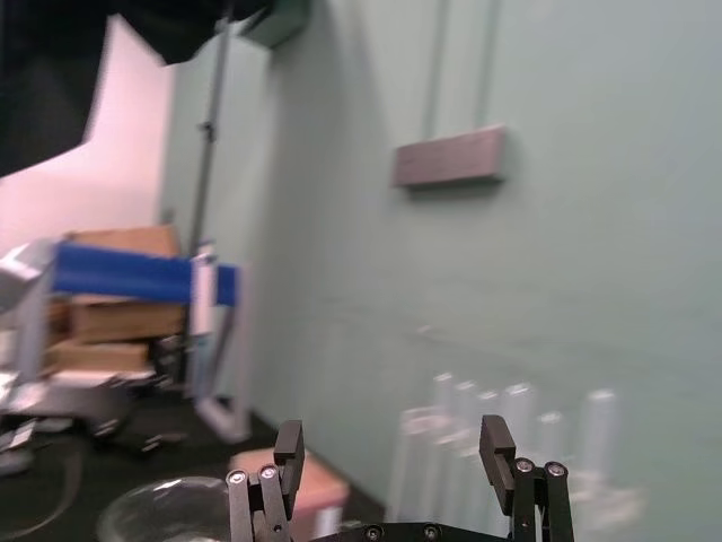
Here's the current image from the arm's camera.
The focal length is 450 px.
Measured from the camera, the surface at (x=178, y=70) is 2.5 meters away.
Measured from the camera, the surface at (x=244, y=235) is 1.6 meters away.
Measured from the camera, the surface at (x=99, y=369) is 1.7 meters away.
